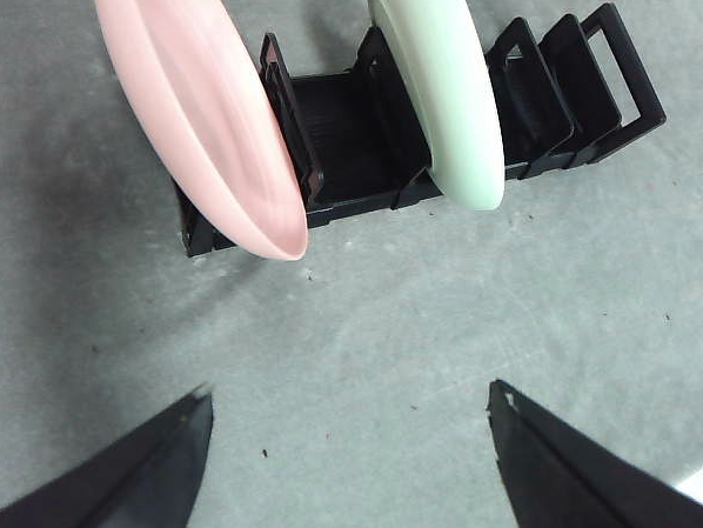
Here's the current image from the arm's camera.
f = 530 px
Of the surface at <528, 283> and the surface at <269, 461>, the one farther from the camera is the surface at <528, 283>.
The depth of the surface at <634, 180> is fifty-four centimetres.
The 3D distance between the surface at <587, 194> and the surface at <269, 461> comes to thirty-eight centimetres.
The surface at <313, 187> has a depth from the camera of thirty-four centimetres.
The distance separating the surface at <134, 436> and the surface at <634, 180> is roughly fifty-six centimetres.
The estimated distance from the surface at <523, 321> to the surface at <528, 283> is three centimetres.
